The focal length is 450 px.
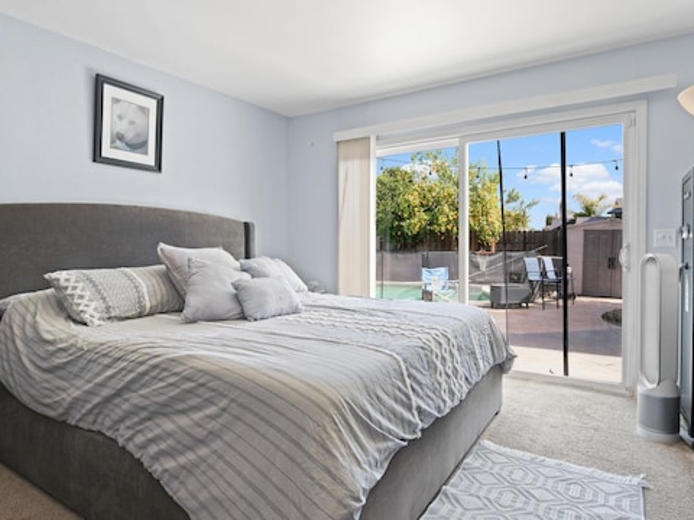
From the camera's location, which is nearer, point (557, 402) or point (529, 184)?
point (557, 402)

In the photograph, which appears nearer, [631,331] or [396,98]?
[631,331]

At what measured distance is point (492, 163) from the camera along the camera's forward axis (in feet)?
12.3

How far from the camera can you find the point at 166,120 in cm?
346

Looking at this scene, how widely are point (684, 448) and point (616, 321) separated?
1.16 m

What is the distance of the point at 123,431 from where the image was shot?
1.59 m

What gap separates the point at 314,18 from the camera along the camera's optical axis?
269 centimetres

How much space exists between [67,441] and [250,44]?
2545 mm

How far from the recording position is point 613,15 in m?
2.63

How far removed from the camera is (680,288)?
2.56 metres

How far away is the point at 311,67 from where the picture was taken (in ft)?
11.2

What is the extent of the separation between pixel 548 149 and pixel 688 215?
128 centimetres

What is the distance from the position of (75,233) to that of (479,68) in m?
3.05

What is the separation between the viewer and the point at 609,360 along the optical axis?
3405 millimetres

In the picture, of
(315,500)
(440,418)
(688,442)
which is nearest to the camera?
(315,500)

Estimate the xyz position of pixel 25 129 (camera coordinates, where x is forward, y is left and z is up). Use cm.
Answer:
(269, 192, 78)

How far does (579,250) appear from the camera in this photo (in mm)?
3435

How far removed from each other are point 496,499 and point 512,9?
2575 mm

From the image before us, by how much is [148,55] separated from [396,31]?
5.77 feet

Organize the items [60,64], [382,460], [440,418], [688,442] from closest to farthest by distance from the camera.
[382,460] → [440,418] → [688,442] → [60,64]

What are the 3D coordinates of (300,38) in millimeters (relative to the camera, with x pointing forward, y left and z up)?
(2944, 308, 1462)

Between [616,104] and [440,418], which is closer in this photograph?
[440,418]

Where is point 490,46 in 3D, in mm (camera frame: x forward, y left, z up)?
(3049, -989, 1464)
